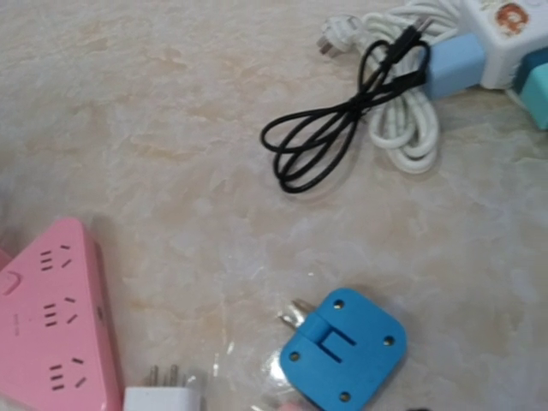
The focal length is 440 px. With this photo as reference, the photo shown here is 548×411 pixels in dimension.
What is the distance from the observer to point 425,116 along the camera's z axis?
0.966 feet

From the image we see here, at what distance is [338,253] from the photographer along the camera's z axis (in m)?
0.284

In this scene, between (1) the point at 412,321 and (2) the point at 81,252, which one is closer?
(1) the point at 412,321

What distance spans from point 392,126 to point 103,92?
0.289 meters

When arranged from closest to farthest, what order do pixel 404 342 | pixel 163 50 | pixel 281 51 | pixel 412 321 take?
1. pixel 404 342
2. pixel 412 321
3. pixel 281 51
4. pixel 163 50

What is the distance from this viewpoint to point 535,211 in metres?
0.275

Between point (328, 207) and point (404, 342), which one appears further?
point (328, 207)

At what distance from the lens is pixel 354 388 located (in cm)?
22.1

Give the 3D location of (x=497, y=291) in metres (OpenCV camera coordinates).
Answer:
(0.142, 0.053, 0.251)

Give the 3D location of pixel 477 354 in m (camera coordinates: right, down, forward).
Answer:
(0.121, 0.087, 0.233)

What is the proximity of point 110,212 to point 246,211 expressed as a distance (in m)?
0.111

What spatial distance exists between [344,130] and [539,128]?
0.517ft

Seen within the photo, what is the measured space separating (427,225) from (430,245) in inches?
0.59

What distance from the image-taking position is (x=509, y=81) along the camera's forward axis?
0.295 m

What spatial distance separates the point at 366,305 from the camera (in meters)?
0.246

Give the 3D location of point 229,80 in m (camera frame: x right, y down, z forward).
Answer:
(-0.038, -0.116, 0.396)

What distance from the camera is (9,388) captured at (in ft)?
0.739

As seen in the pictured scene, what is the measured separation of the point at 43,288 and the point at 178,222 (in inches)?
4.19

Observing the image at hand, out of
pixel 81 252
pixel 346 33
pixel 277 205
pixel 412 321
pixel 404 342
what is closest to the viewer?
pixel 404 342

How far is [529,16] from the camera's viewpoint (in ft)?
0.846

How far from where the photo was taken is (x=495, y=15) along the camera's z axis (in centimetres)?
26.5

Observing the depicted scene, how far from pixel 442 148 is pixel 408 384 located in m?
0.175

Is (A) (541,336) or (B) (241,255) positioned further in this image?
(B) (241,255)
